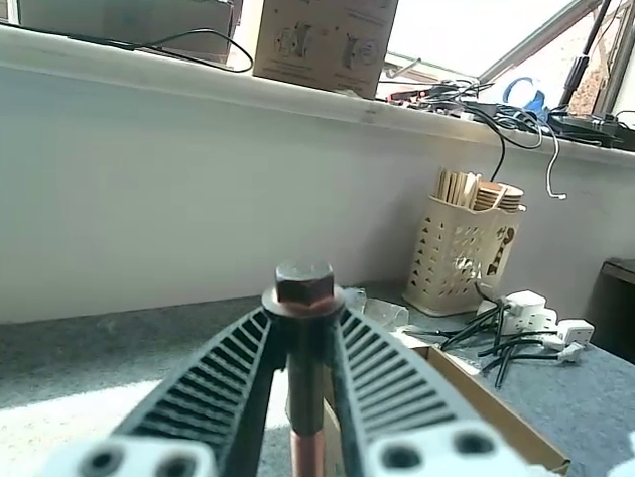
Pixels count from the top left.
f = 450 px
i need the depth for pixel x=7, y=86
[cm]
~37.7 cm
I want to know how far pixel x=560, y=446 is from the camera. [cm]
~41.3 cm
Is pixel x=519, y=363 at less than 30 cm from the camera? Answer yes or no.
no
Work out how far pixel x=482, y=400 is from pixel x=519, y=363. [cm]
~18.8 cm
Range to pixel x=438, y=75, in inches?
~48.8 in
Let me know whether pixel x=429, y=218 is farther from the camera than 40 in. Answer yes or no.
no
